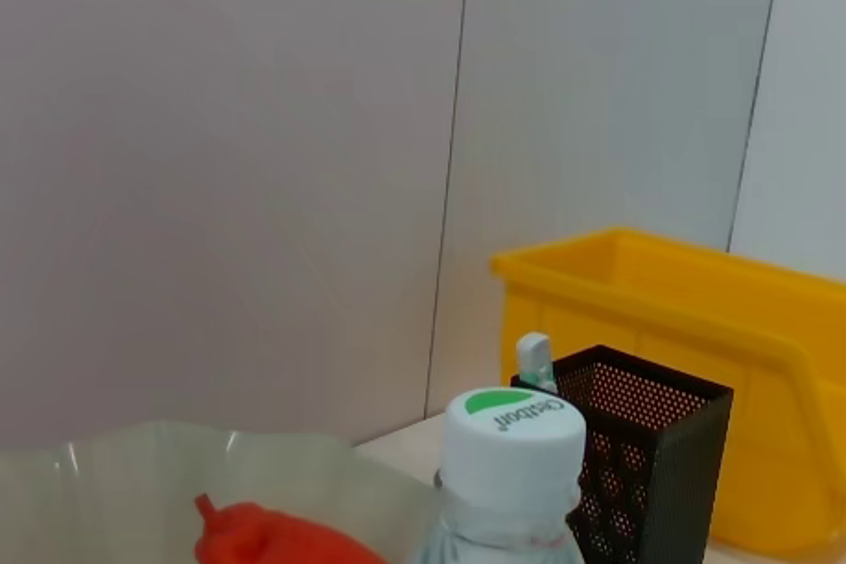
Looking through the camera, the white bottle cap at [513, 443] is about 237 millimetres away.
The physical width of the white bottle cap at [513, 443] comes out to 30 millimetres.
